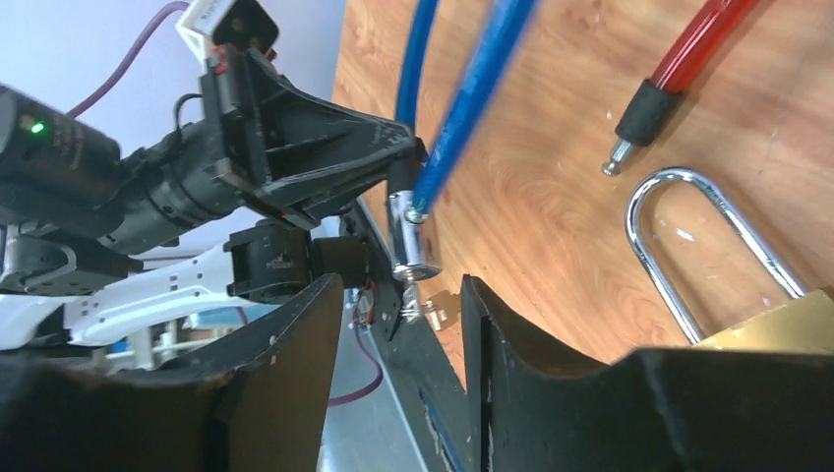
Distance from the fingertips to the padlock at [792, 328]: 13.3 cm.
